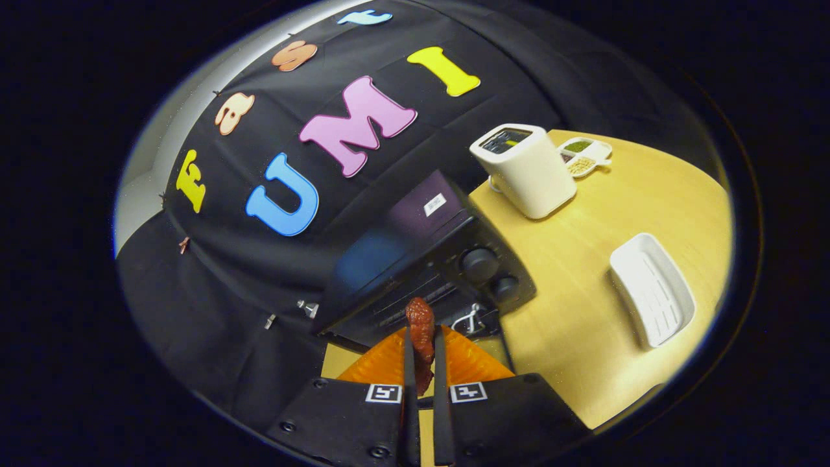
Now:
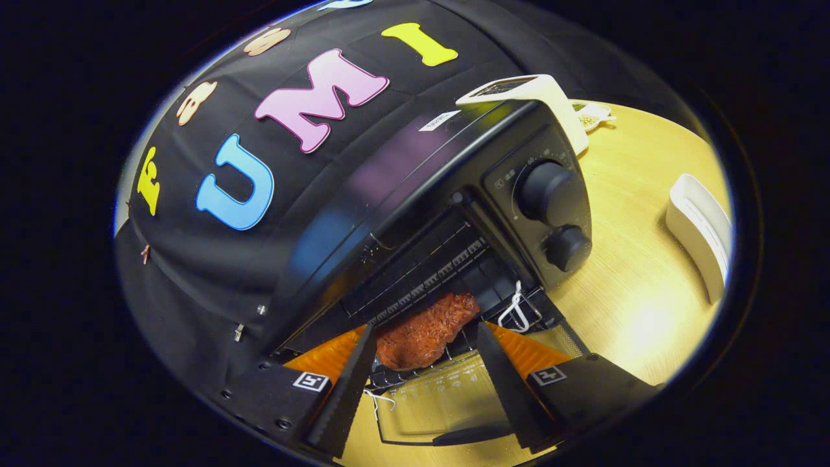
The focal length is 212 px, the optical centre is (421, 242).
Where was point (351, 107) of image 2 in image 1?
[385, 138]
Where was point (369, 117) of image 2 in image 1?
[400, 148]
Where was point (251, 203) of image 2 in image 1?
[298, 215]
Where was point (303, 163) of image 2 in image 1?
[343, 185]
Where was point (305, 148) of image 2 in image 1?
[345, 172]
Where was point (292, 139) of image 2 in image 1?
[334, 163]
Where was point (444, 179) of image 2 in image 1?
[421, 260]
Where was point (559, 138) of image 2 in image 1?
[487, 235]
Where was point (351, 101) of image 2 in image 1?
[384, 132]
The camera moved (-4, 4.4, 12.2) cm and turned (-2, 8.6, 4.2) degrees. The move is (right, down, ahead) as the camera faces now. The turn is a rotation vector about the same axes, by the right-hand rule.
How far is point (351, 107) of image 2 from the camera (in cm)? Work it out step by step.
Same point in image 1: (385, 138)
Lens distortion: too large to triangulate
Estimated depth ≈ 50.9 cm
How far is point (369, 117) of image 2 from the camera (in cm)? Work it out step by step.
Same point in image 1: (400, 148)
Lens distortion: too large to triangulate
Estimated depth ≈ 54.2 cm
